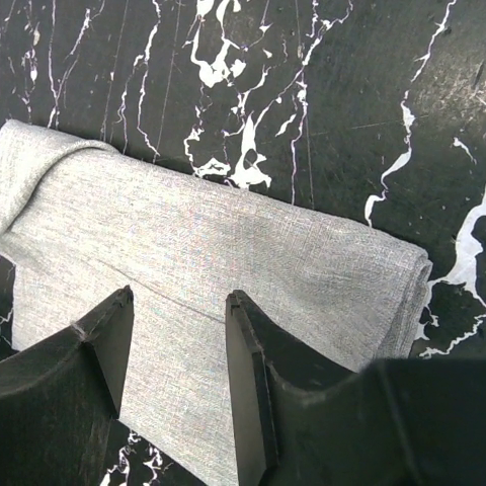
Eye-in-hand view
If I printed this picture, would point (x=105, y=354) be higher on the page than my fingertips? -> No
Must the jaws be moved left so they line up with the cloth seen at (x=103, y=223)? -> Yes
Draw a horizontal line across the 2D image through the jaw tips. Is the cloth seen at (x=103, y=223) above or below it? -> Above
